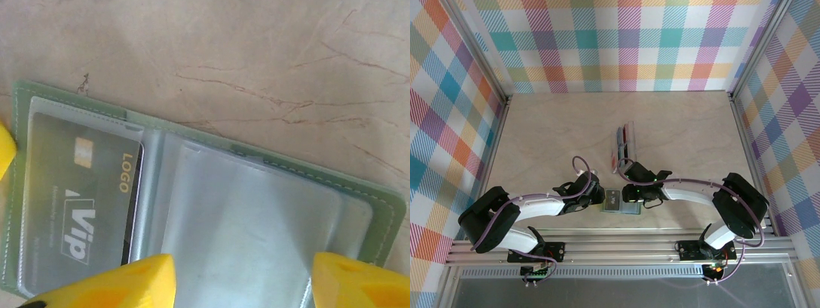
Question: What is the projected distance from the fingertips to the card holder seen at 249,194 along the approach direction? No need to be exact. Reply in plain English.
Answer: Depth-wise, along the approach, the card holder seen at 249,194 lies in front of the fingers by 21 millimetres.

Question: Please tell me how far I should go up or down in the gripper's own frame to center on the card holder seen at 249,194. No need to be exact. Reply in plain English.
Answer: To bring the jaws onto the card holder seen at 249,194 vertically in the wrist view, the gripper should travel 14 millimetres up.

